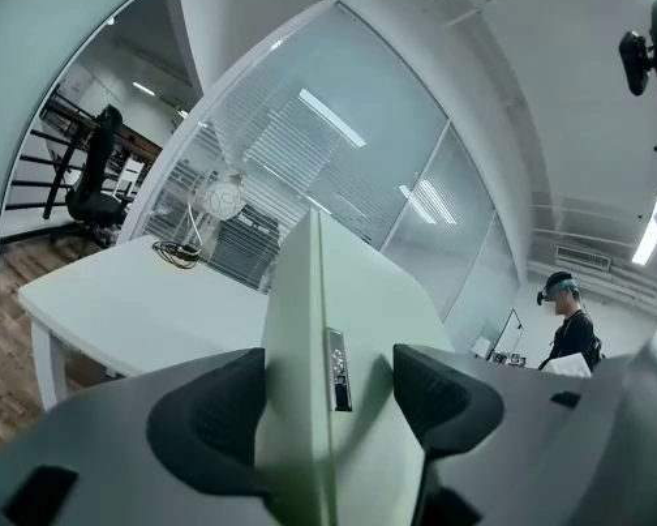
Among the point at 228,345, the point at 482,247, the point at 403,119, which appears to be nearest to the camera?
the point at 228,345

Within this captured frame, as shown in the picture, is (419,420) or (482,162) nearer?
(419,420)

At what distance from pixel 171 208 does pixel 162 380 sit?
2.755 feet

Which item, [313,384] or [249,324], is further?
[249,324]

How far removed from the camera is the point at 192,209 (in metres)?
0.652

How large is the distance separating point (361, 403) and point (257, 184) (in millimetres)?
822

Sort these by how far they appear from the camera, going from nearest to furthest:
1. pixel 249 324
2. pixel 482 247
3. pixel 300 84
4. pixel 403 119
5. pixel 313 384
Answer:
pixel 313 384
pixel 249 324
pixel 300 84
pixel 403 119
pixel 482 247

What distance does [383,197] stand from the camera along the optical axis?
3.234 feet

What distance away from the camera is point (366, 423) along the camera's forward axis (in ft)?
0.218

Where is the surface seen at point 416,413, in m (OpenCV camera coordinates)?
(0.036, 0.063, 0.067)

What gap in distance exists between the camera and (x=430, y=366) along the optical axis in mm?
62

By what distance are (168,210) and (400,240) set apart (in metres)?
1.135

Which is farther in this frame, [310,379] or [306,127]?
[306,127]

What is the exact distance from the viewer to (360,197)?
93.4 centimetres

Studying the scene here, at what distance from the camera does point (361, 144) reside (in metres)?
0.864

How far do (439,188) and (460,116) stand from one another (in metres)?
0.644

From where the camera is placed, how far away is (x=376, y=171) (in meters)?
0.930

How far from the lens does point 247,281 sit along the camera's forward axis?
2.673ft

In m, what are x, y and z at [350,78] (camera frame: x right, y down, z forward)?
(0.106, -0.910, 0.750)

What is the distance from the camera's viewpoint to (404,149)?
0.965m

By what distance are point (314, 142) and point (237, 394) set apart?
923mm

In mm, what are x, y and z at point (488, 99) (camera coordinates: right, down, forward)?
(1485, -1497, 1178)

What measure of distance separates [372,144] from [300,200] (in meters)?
0.477
